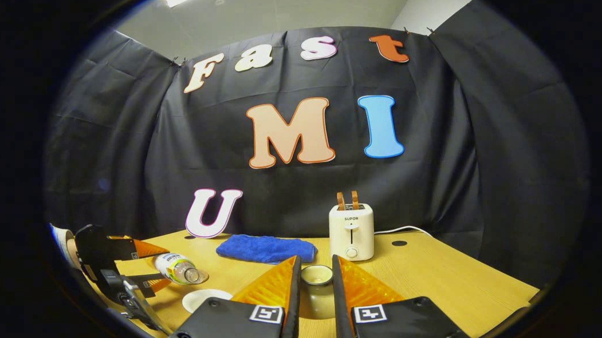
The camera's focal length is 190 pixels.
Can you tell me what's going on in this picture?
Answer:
Gripper jaws reach over a wooden table holding a toaster, a cloth and a bottle, with colourful letters on a dark curtain behind.
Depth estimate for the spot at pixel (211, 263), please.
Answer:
45.5 centimetres
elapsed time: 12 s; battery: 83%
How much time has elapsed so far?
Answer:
12 seconds.
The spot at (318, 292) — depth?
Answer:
9.9 centimetres
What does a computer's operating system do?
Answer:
It manages the hardware and lets other programs run.
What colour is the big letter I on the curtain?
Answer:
The letter I is blue.
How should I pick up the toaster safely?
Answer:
Unplug it, let it cool, hold both sides.
